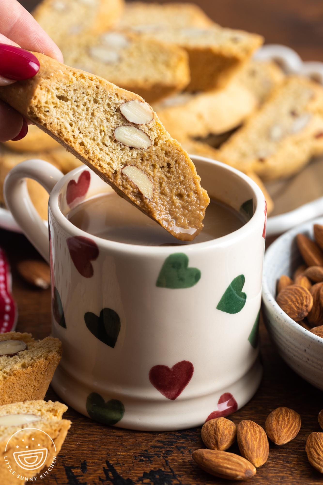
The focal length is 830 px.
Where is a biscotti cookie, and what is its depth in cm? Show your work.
Location: (210, 52)
Edges: (144, 33), (249, 58)
Span in pixels = sqrt((249 - 144)**2 + (58 - 33)**2) = 108 px
True span ~ 6.6 cm
Depth = focal length * true span / span in pixels = 830 * 6.6 / 108 = 50.7 cm
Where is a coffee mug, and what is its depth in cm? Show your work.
Location: (149, 305)
Edges: (31, 160), (234, 410)
Span in pixels = sqrt((234 - 31)**2 + (410 - 160)**2) = 322 px
True span ~ 11.1 cm
Depth = focal length * true span / span in pixels = 830 * 11.1 / 322 = 28.6 cm
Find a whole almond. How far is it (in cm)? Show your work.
Location: (224, 464)
Edges: (192, 455), (255, 472)
Span in pixels = sqrt((255 - 192)**2 + (472 - 455)**2) = 65 px
True span ~ 2.2 cm
Depth = focal length * true span / span in pixels = 830 * 2.2 / 65 = 28.1 cm
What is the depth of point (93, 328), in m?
0.284
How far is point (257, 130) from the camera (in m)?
0.504
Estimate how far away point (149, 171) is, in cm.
28.0
